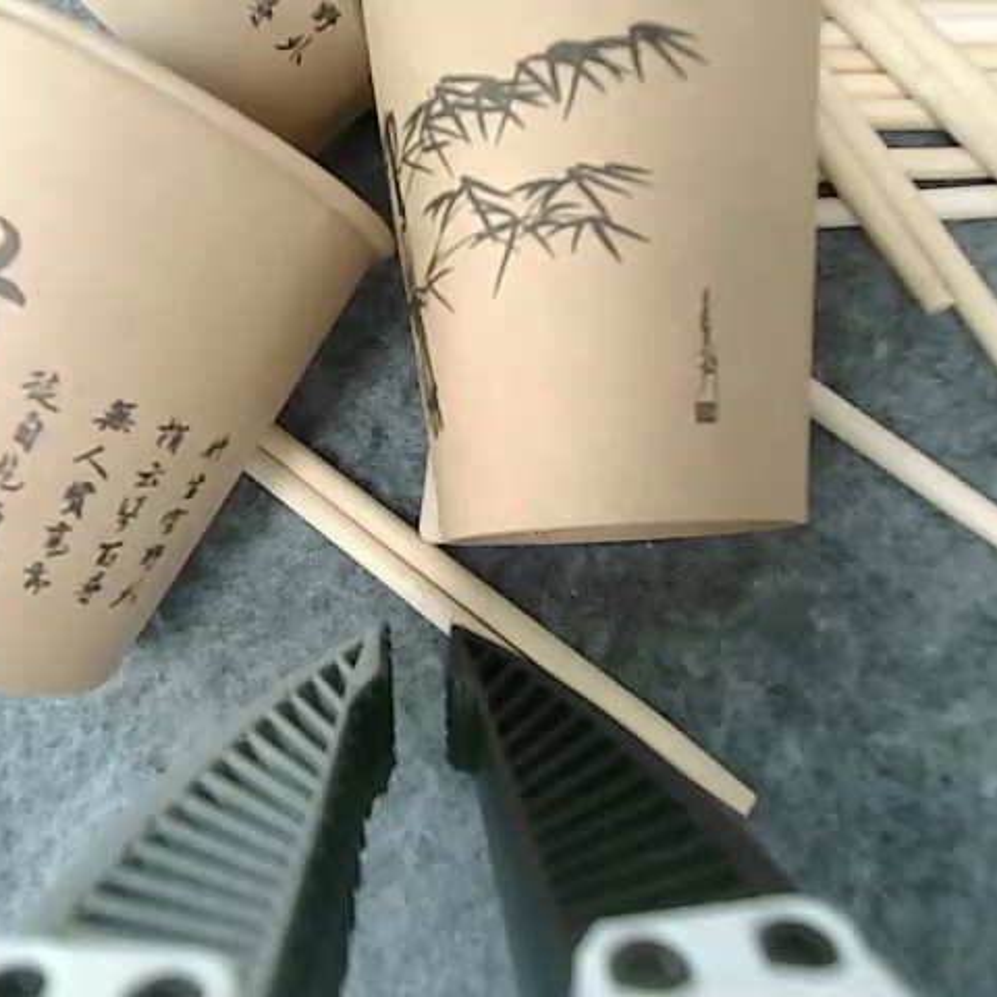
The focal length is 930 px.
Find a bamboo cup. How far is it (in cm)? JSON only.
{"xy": [609, 268], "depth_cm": 11.5}
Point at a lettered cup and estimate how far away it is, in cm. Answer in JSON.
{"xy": [75, 354], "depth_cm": 12.4}
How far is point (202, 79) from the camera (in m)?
0.154
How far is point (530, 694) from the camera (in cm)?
11.7
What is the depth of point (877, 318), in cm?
16.9
